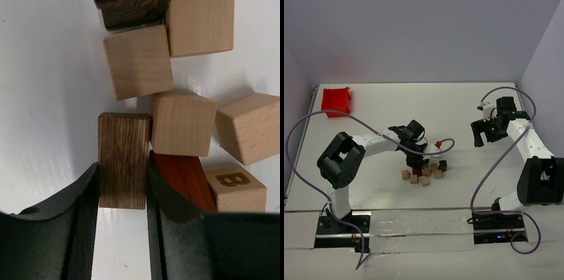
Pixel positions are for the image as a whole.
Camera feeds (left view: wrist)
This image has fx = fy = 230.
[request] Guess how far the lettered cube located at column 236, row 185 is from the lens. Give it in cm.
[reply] About 13.8 cm
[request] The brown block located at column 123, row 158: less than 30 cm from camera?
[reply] Yes
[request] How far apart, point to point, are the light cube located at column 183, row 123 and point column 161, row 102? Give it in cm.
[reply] About 1.6 cm
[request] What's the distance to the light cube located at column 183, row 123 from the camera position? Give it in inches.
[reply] About 4.6 in
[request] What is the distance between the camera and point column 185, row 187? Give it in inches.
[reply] About 5.4 in
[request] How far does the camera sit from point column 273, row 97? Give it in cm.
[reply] About 12.6 cm
